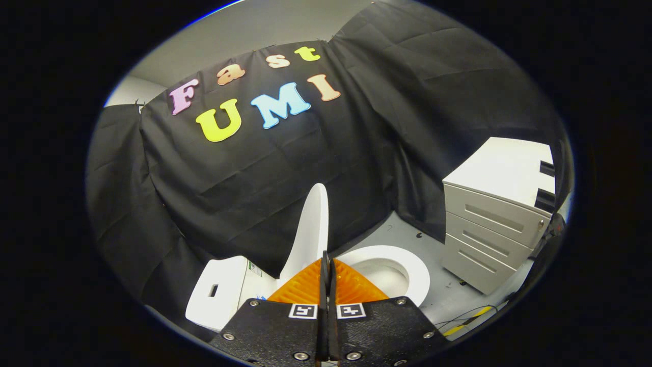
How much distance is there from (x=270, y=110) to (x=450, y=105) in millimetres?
1178

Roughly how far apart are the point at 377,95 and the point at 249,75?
1059 millimetres

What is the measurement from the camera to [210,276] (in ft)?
1.11

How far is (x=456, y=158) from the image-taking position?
2.633ft

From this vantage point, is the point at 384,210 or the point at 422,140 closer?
the point at 422,140

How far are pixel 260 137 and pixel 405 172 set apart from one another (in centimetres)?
110.5

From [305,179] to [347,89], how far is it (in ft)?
3.04

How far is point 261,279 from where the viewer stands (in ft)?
1.34

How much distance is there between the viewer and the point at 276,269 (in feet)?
3.35

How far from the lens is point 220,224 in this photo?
90.6cm

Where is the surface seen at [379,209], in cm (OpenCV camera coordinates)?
(39.1, 17.4, 129.5)

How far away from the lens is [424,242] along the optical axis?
82.7 cm

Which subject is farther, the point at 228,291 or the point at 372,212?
the point at 372,212

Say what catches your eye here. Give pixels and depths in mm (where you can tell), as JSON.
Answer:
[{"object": "toilet bowl", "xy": [395, 254], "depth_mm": 410}, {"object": "raised lid", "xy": [311, 230]}]

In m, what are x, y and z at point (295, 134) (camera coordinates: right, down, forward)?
(-0.243, -0.442, 1.075)

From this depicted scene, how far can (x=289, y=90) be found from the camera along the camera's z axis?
40.70 inches

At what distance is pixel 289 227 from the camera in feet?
3.48
